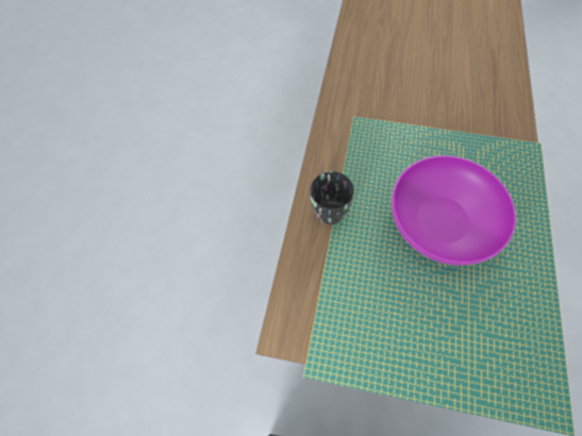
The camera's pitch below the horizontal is 64°.
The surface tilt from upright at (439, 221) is 90°.
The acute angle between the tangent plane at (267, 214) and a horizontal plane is 0°.
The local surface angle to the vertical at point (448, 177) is 52°.
